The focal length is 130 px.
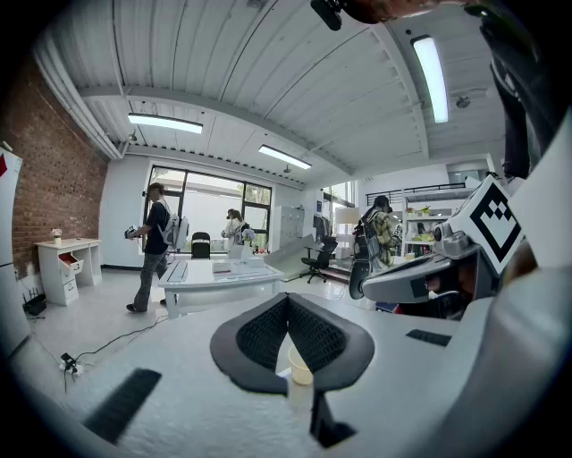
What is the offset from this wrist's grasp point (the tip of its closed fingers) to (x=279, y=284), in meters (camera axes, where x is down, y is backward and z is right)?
(0.382, -0.847, -0.061)

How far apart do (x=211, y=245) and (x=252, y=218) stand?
1.475 meters

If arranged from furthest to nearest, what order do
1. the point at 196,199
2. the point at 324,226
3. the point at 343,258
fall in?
1. the point at 324,226
2. the point at 343,258
3. the point at 196,199

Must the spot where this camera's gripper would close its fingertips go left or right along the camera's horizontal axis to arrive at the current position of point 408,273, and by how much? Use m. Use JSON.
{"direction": "right", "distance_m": 0.115}

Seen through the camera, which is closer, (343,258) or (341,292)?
(341,292)

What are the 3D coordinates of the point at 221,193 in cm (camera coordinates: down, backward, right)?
(-94.2, -364.3, -188.2)

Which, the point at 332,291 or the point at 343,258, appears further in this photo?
the point at 343,258

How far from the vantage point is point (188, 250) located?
10.174 ft

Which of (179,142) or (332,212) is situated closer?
(179,142)

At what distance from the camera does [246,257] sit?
3.975 feet

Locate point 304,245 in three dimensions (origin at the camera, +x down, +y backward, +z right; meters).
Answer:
(0.602, -4.174, 0.557)

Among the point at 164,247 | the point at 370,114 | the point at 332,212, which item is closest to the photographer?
the point at 164,247

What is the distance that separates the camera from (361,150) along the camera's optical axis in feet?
8.179

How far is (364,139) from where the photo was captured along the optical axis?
2.119 meters

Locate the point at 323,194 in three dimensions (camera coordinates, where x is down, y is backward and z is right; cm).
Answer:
(-139.3, -575.1, 164.6)

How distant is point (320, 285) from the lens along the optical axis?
266.1 centimetres

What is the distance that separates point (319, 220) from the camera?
4.960 metres

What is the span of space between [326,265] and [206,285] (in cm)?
275.1

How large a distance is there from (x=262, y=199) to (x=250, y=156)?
1.579 m

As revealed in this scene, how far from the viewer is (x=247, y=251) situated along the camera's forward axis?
122.6cm

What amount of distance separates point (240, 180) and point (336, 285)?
3.847 meters

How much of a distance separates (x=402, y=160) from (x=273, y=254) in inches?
155.59

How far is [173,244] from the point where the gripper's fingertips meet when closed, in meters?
1.860

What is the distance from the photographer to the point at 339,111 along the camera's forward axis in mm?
1586

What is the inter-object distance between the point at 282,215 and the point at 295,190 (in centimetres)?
136.2

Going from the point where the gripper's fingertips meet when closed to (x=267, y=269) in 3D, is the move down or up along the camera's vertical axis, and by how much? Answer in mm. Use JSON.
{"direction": "down", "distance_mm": 299}

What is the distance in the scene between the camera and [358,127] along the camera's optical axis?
1.824 metres
